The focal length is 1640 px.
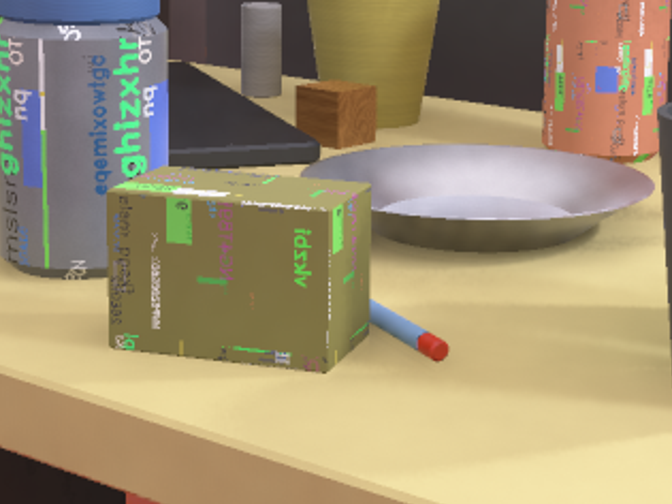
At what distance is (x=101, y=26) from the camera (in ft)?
2.115

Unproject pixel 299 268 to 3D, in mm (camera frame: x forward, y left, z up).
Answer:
(552, 12, -5)

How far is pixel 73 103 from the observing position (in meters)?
0.645

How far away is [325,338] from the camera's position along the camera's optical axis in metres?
0.555

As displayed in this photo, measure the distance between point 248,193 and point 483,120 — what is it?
1.586 ft

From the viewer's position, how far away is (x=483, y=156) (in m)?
0.826

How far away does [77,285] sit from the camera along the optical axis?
2.172ft

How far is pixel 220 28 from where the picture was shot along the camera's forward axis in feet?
4.564

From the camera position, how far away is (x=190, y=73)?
1.123m

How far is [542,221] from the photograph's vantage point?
682 millimetres

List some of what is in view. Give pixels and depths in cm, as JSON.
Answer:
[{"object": "cup", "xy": [376, 39], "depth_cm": 97.5}, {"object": "block", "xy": [338, 112], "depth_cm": 92.8}, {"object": "cylinder", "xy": [261, 50], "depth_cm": 109.3}]

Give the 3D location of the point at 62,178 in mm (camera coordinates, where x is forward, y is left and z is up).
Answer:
(653, 107, 29)
